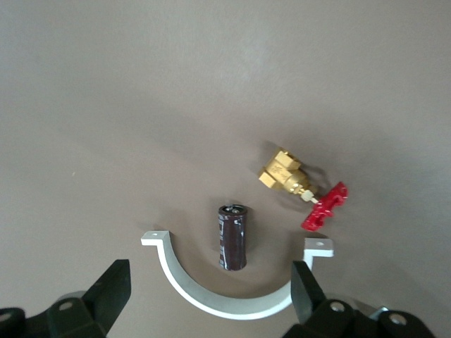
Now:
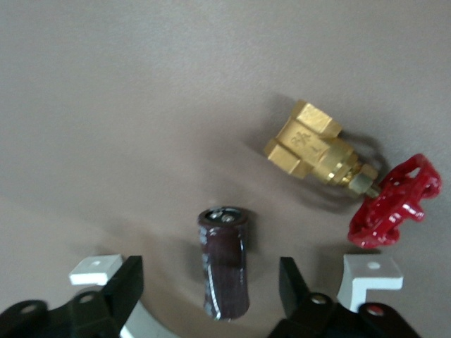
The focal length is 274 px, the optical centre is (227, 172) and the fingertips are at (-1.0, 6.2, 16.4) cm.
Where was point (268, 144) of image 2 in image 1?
[260, 170]
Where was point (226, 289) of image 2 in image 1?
[232, 251]
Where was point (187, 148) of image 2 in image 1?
[214, 168]
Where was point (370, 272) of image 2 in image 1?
[315, 247]
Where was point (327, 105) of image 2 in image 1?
[296, 149]
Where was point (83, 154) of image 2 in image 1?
[151, 168]
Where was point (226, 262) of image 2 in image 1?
[233, 236]
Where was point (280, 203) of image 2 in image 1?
[267, 204]
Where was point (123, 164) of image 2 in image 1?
[175, 175]
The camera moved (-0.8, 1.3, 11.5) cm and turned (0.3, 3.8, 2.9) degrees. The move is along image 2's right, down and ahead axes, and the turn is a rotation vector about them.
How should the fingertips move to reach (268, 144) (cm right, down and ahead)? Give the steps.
Same point in image 1: (260, 170)
Lens distortion: small
Without the rotation = (260, 170) rotated by (-0.3, -3.8, -2.9) degrees = (242, 170)
Parallax in x = 242 - 268 = -26 px
Pixels from centre = 242 - 227 = 15 px
Depth = (focal length * move right - pixels from centre * move ahead) / parallax = (274 * (-0.8) - 15 * 11.5) / (-26) = (-219.2 - 172.5) / (-26) = -391.7 / (-26) = 15.1 cm
Right of the camera = (x - centre x) * depth / focal length = (268 - 227) * 15.1 / 274 = 2.3 cm
Down from the camera = (y - centre y) * depth / focal length = (144 - 172) * 15.1 / 274 = -1.5 cm
Offset = (right, down, depth) - fingertips = (2.3, -1.5, 15.1) - (-1.0, 6.2, 16.4) = (3.3, -7.7, -1.3) cm
Between the fingers? no
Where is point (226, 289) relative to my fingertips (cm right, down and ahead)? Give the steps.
Same point in image 1: (232, 251)
Lens distortion: small
Without the rotation = (232, 251) rotated by (-0.3, -3.8, -2.9) degrees = (218, 253)
Parallax in y = 253 - 289 = -36 px
Pixels from centre = 253 - 172 = 81 px
Depth = (focal length * move down - pixels from centre * move ahead) / parallax = (274 * 1.3 - 81 * 11.5) / (-36) = (356.2 - 931.5) / (-36) = -575.3 / (-36) = 16.0 cm
Right of the camera = (x - centre x) * depth / focal length = (226 - 227) * 16.0 / 274 = -0.1 cm
Down from the camera = (y - centre y) * depth / focal length = (289 - 172) * 16.0 / 274 = 6.8 cm
Offset = (right, down, depth) - fingertips = (-0.1, 6.8, 16.0) - (-1.0, 6.2, 16.4) = (0.9, 0.6, -0.4) cm
Between the fingers? yes
